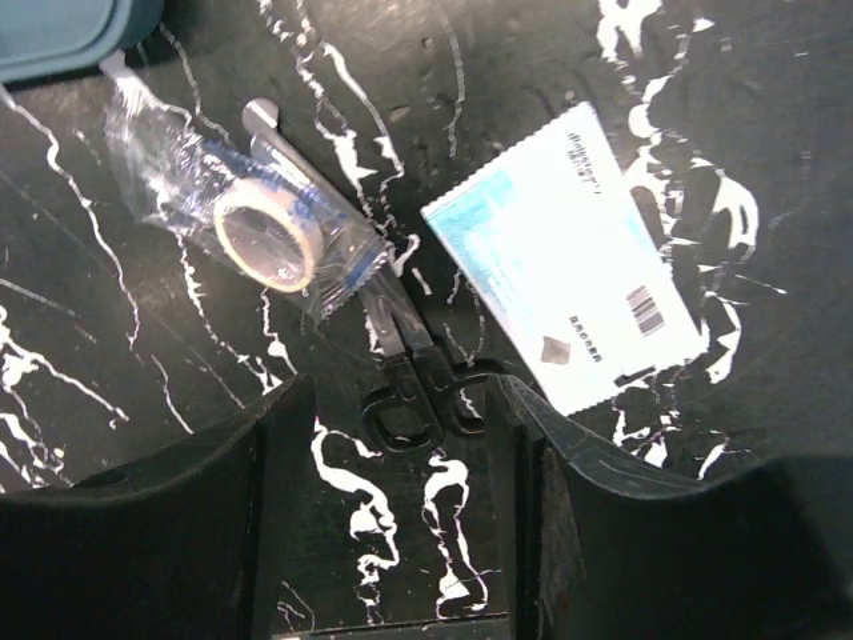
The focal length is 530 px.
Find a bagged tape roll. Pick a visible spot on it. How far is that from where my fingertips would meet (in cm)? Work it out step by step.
Where the fingertips would meet: at (398, 384), depth ≈ 14.9 cm
Bagged tape roll: at (268, 232), depth ≈ 16.3 cm
Ahead = object depth - fingertip depth = 16.3 - 14.9 = 1.4 cm
Right of the fingertips ≈ -4.1 cm
Down from the fingertips ≈ -4.5 cm
Distance = sqrt(ahead^2 + right^2 + down^2) = sqrt(1.4^2 + (-4.1)^2 + (-4.5)^2) = 6.2 cm
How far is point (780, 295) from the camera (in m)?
0.182
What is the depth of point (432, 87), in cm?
15.7
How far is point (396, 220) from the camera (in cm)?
17.7
